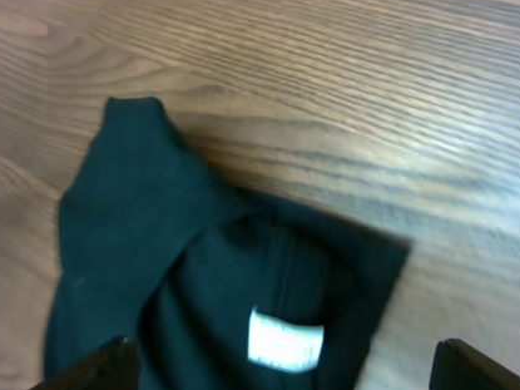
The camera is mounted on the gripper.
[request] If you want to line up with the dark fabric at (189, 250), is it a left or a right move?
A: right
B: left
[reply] B
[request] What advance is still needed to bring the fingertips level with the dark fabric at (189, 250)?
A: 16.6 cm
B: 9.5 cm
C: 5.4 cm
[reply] B
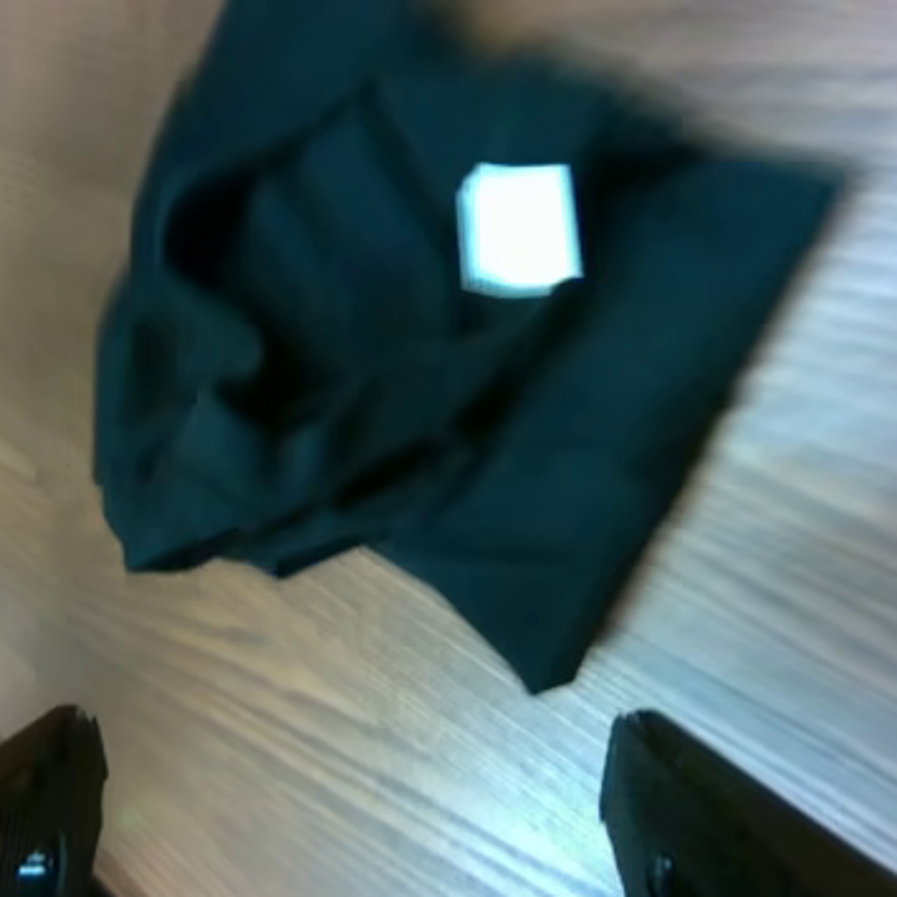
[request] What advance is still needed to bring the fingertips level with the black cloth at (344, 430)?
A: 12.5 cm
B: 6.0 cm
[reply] A
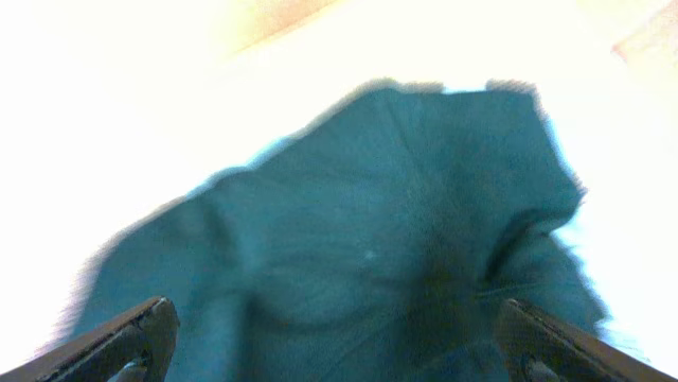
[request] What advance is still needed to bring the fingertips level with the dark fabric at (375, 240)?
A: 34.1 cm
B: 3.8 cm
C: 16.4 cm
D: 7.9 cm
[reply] C
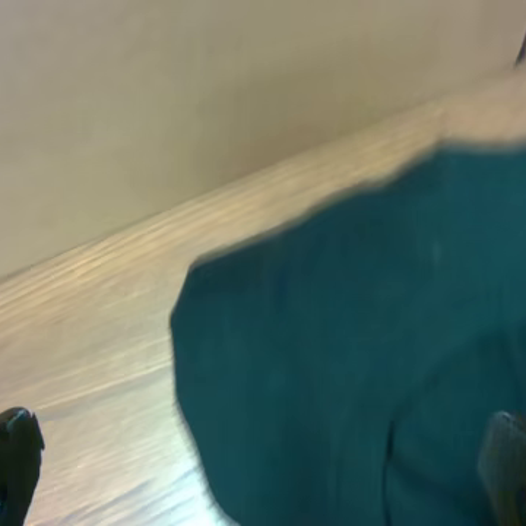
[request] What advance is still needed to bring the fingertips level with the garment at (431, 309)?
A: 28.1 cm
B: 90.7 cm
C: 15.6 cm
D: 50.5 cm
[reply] A
